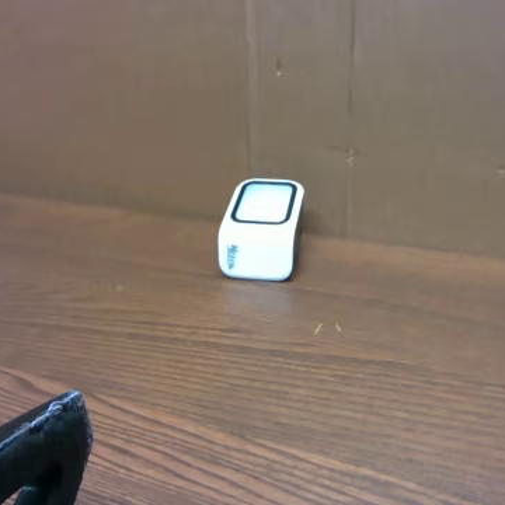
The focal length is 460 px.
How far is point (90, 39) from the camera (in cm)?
68.8
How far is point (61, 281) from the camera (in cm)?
53.8
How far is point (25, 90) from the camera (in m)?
0.77
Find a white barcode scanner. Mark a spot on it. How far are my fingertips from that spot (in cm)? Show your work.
Where the fingertips would meet: pixel (306, 417), depth ≈ 9.5 cm
White barcode scanner: pixel (260, 230), depth ≈ 52.6 cm
Ahead = object depth − fingertip depth = 52.6 − 9.5 = 43.1 cm
Right of the fingertips ≈ -5.4 cm
Down from the fingertips ≈ -5.7 cm
Straight-line distance = √(ahead² + right² + down²) = √(43.1² + (-5.4)² + (-5.7)²) = 43.8 cm
